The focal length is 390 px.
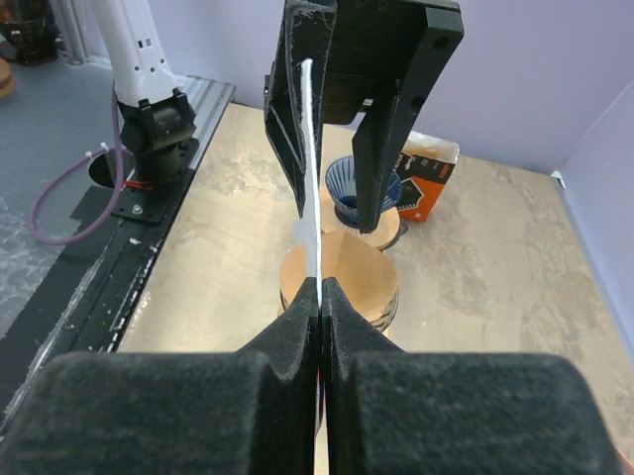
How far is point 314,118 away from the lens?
199mm

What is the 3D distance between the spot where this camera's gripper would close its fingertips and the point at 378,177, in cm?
9.9

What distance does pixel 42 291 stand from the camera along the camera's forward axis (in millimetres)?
459

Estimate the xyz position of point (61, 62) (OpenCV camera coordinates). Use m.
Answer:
(-0.505, -0.347, 0.741)

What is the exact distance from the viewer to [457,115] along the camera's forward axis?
80.3cm

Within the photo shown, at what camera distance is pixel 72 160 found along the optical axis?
595 mm

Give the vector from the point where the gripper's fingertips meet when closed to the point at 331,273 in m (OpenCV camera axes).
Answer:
(0.009, 0.016, 0.245)

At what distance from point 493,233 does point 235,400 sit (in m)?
0.731

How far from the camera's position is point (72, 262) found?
0.490 meters

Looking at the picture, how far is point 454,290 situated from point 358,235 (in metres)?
0.201

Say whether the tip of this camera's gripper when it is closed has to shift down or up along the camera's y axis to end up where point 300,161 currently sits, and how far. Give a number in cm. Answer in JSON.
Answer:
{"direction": "up", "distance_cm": 6.2}

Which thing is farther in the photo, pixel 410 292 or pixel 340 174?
pixel 410 292

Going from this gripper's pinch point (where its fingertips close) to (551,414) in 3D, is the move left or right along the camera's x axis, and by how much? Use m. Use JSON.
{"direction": "right", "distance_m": 0.019}

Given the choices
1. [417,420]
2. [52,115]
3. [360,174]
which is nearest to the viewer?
[417,420]

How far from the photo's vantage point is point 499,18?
25.98 inches

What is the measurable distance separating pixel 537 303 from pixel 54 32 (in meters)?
0.991

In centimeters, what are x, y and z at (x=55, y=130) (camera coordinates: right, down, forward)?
(-43.8, -18.4, 62.8)

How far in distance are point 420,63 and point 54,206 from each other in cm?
54.8

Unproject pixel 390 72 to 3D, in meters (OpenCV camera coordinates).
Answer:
(0.037, -0.094, 0.214)

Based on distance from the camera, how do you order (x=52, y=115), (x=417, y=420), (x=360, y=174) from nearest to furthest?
(x=417, y=420)
(x=360, y=174)
(x=52, y=115)

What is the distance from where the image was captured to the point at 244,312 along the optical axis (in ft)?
1.650

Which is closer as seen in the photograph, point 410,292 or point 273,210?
point 410,292

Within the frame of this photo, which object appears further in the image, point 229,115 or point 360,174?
point 229,115

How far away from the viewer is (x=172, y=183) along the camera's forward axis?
1.964 feet

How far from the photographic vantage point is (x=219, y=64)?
78.0 cm

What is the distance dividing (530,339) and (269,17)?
2.292 ft

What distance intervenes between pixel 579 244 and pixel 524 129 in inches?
10.48
